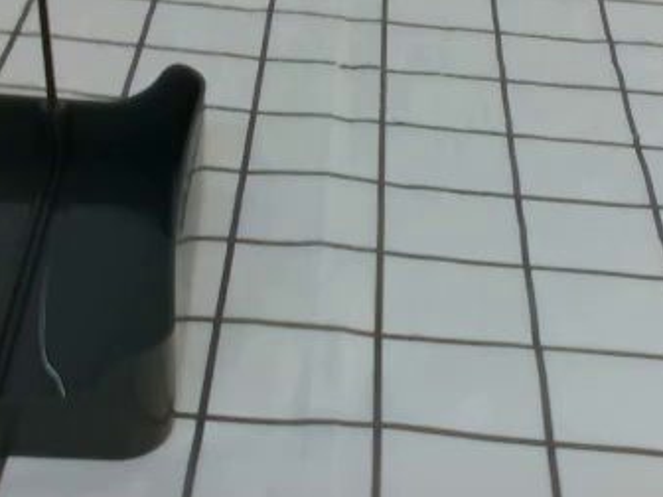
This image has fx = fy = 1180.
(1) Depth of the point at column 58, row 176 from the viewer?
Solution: about 406 millimeters
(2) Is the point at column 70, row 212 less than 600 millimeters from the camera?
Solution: yes
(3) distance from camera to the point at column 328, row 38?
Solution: about 506 millimeters
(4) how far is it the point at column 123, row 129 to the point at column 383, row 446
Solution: about 155 millimeters
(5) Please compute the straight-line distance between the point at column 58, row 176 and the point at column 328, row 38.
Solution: about 149 millimeters
